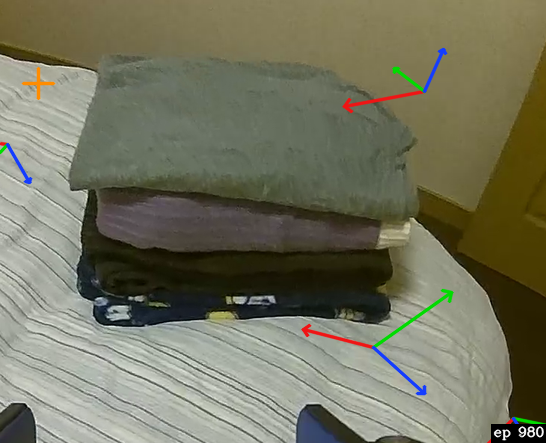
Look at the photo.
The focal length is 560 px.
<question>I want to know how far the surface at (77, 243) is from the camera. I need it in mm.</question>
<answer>615</answer>
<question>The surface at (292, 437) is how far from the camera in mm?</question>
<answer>473</answer>
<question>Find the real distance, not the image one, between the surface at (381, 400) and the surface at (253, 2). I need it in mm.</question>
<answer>1195</answer>
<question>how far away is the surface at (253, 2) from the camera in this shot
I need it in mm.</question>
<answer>1424</answer>
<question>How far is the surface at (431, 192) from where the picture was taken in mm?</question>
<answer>1565</answer>
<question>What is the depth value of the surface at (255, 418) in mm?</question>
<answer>480</answer>
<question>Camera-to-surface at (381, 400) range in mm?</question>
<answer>512</answer>
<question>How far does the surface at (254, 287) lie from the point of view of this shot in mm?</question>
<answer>534</answer>
